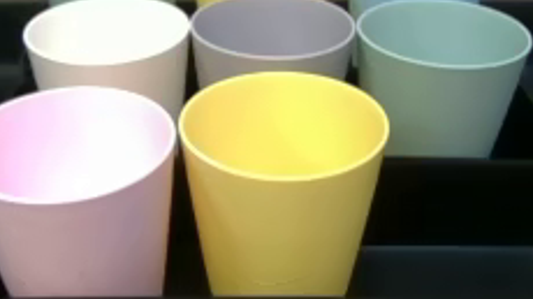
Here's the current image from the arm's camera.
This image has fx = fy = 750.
grip width for the yellow cup at pixel 286,133: 6.1 centimetres.
the tray at pixel 510,276 depth: 32.6 centimetres.
depth of the yellow cup at pixel 286,133: 29.5 centimetres.
